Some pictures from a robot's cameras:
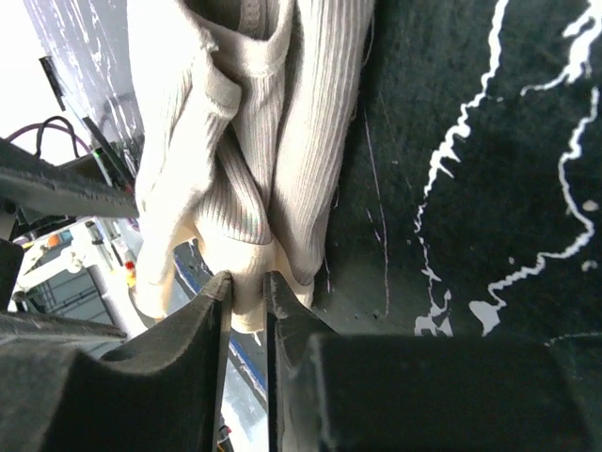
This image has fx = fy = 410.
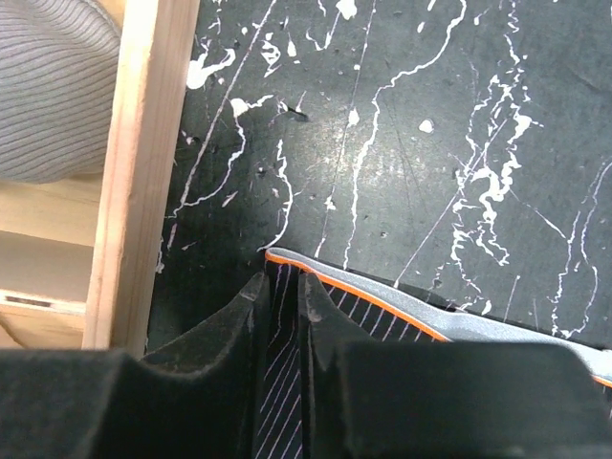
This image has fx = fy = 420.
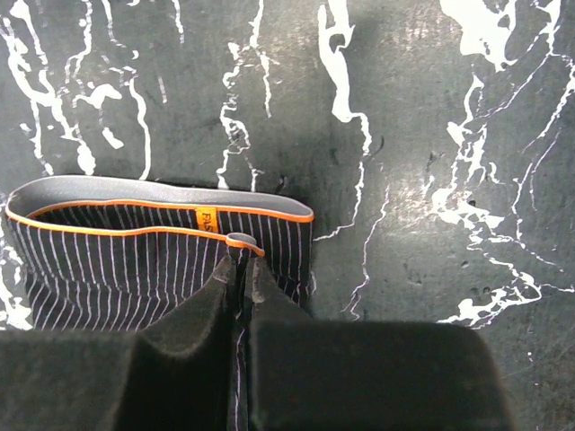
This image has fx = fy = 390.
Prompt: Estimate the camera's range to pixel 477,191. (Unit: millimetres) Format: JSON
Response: {"answer_mm": 171}

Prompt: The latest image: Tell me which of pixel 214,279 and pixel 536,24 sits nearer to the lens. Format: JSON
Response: {"answer": "pixel 214,279"}

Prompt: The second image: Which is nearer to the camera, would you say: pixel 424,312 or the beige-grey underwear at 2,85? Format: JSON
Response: {"answer": "beige-grey underwear at 2,85"}

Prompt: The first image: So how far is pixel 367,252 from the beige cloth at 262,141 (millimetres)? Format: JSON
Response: {"answer_mm": 45}

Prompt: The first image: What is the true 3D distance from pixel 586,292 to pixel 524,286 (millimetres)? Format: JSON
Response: {"answer_mm": 11}

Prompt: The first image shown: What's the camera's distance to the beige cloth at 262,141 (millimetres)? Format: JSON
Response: {"answer_mm": 114}

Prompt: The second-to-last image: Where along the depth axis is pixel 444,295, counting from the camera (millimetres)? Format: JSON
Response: {"answer_mm": 162}

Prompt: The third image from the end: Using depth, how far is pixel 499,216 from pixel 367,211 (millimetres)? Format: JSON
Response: {"answer_mm": 39}

